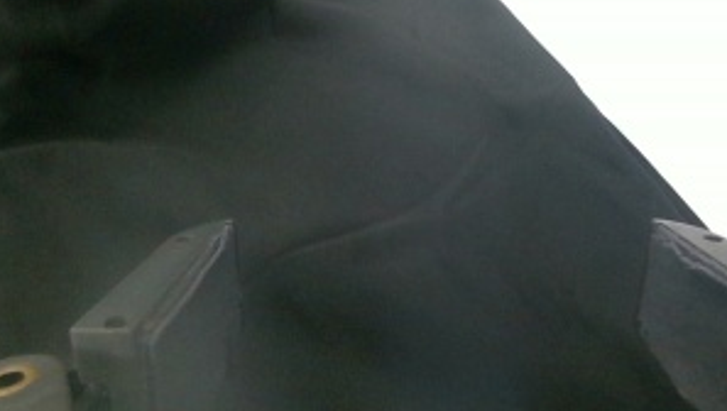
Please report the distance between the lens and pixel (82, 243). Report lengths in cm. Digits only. 17.7
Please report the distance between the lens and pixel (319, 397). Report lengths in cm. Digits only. 12.3
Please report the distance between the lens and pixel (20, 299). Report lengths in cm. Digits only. 17.1
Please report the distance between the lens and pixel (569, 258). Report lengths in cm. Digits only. 13.4
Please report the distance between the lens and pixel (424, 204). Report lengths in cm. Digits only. 16.0
